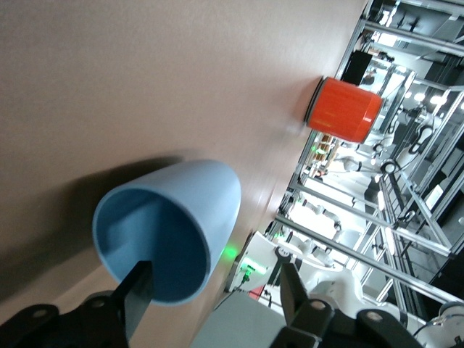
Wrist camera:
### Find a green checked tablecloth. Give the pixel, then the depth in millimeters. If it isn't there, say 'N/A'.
N/A

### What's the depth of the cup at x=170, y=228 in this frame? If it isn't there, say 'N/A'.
218 mm

